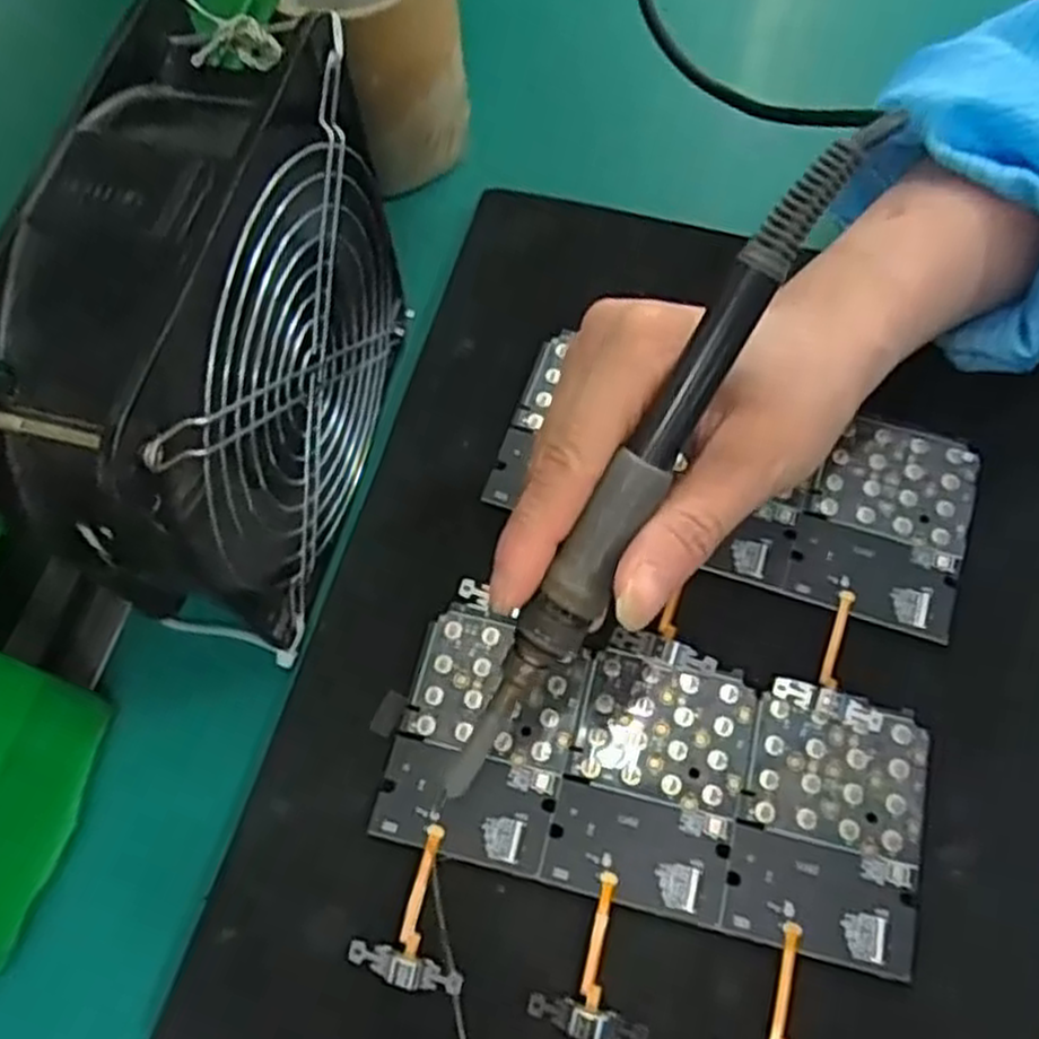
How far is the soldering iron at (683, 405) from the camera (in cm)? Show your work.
Edge pixels: (853, 132), (451, 797)
True size across the line of sight ≈ 20.3 cm
Apparent size = √((853 - 451)² + (797 - 132)²) = 777 px
Focal length ≈ 890 px
Depth = focal length · true size / apparent size = 890 · 20.3 / 777 = 23.3 cm
